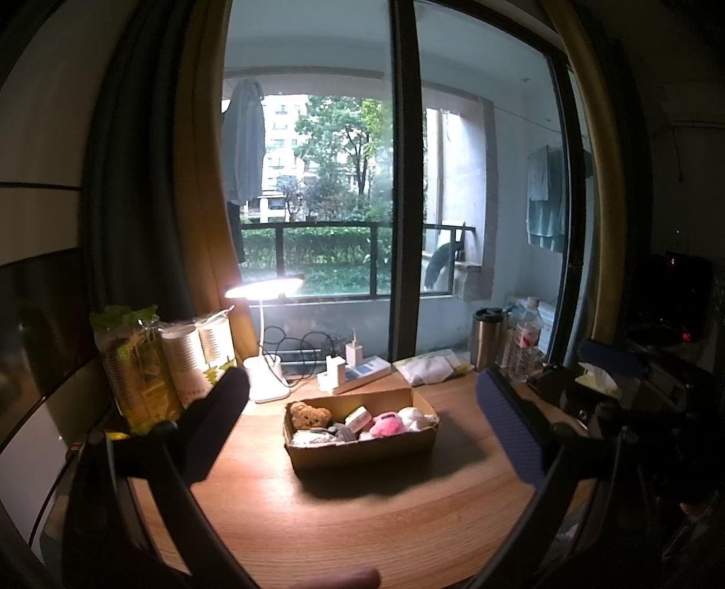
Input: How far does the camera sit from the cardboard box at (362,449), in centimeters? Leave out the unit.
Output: 39.3
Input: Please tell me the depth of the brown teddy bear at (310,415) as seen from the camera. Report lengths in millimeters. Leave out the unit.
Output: 469
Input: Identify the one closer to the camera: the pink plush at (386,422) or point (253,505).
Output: point (253,505)
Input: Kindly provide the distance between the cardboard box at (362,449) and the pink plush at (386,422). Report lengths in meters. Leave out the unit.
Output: 0.065
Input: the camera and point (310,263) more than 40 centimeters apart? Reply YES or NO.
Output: YES
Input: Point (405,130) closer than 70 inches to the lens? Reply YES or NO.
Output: YES
